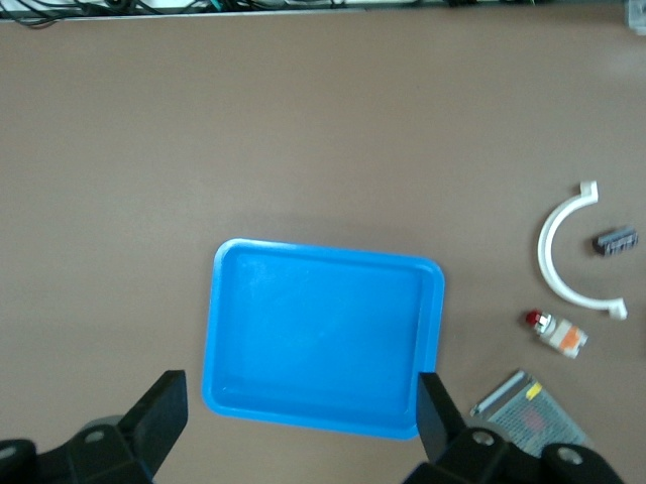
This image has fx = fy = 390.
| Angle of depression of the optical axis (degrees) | 87 |
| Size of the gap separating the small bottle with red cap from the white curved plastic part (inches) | 1 |
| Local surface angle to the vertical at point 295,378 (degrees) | 90 |
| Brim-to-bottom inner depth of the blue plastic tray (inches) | 1 |
